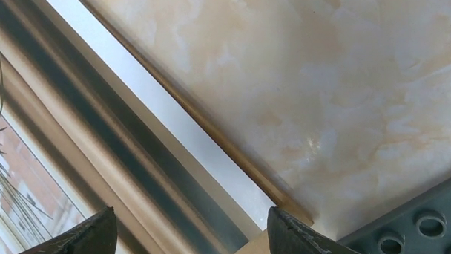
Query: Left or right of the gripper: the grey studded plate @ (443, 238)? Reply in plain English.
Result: It's right for the grey studded plate @ (443, 238).
